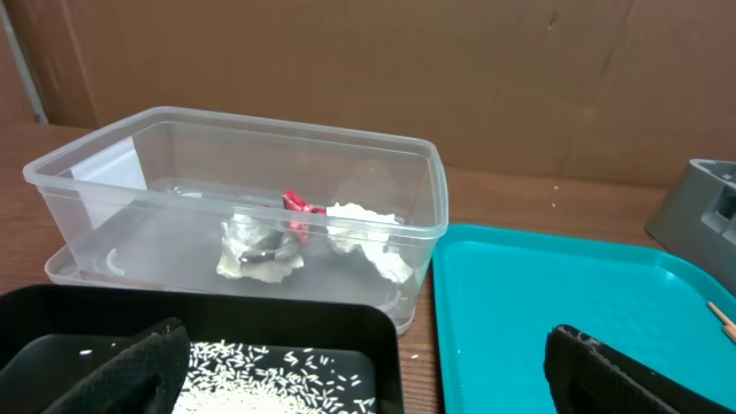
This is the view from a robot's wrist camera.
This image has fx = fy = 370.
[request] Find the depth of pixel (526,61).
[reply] ~53.6 cm.
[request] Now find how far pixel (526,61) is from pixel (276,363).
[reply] ~51.3 cm.
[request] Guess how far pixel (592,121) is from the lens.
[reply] ~57.7 cm.
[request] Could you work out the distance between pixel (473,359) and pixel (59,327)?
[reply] ~30.6 cm.
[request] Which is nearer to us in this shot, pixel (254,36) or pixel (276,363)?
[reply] Pixel (276,363).
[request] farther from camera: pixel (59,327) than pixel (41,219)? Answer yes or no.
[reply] No.
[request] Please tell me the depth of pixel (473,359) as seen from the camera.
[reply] ~29.0 cm.
